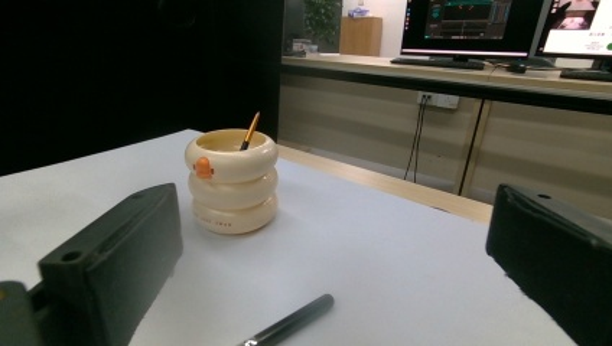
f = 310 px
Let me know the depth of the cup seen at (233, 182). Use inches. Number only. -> 13
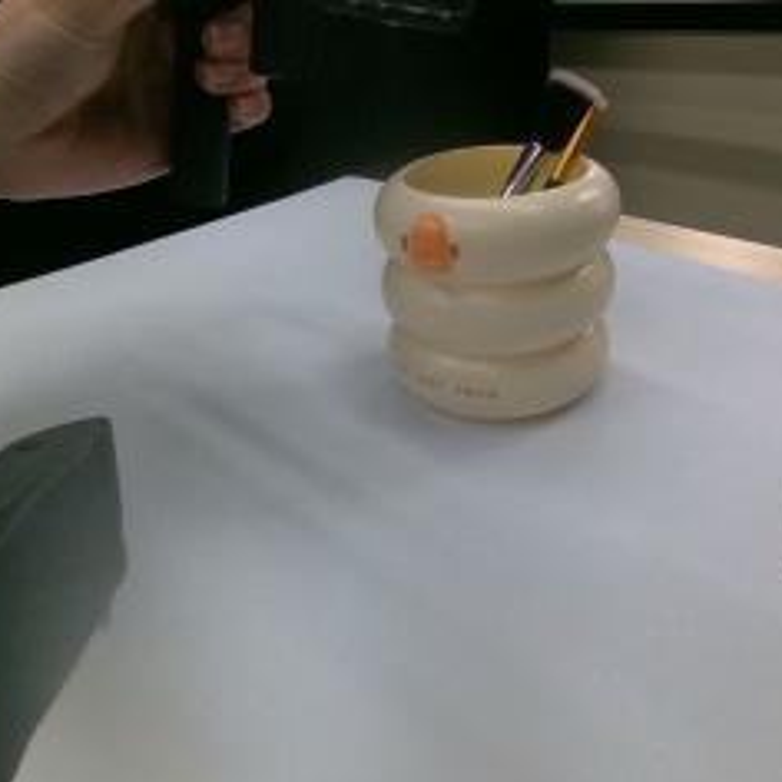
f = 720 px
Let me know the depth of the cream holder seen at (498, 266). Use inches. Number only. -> 11
